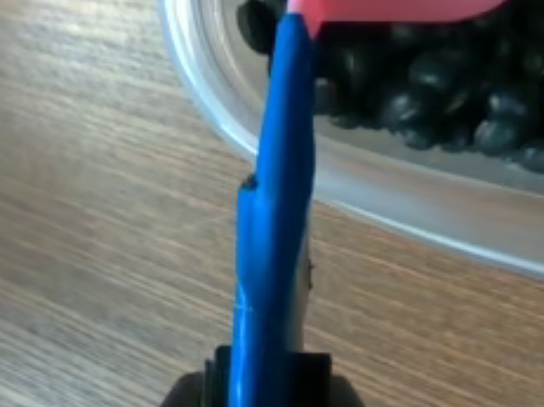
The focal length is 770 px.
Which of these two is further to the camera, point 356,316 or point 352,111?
point 356,316

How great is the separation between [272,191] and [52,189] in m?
0.17

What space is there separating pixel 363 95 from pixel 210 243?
0.09 metres

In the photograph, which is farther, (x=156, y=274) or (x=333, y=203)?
(x=156, y=274)

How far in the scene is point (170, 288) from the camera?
0.23 meters

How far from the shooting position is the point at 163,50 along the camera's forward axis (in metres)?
0.22

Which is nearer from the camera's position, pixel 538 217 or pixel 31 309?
pixel 538 217

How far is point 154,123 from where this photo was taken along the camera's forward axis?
8.85 inches

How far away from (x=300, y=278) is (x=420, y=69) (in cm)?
7.4

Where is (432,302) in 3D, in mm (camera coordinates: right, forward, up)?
(41, 199, -25)

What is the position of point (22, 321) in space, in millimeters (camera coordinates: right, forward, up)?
(-80, 249, -37)

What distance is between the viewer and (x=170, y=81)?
0.726 ft

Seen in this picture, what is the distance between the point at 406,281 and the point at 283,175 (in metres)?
0.12

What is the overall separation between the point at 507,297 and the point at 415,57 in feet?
0.25

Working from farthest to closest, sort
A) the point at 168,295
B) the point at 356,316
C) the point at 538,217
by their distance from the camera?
the point at 168,295, the point at 356,316, the point at 538,217

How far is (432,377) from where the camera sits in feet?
0.66

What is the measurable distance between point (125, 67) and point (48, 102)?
3.0 cm

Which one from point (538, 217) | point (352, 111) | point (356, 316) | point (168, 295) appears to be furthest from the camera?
point (168, 295)

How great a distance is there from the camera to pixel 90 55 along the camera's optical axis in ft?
0.76

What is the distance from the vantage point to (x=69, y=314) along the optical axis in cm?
24.2

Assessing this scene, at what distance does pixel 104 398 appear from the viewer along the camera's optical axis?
24.0 cm

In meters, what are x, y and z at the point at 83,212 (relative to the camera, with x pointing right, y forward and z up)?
(-0.058, 0.237, -0.003)

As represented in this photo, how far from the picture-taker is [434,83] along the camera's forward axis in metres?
0.15
